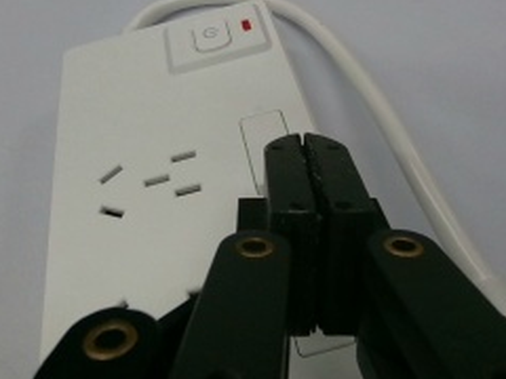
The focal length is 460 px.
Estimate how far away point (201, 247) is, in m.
0.12
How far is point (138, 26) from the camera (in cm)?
21.3
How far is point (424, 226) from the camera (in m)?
0.14
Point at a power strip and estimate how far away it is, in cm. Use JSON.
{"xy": [180, 95], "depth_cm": 15.9}
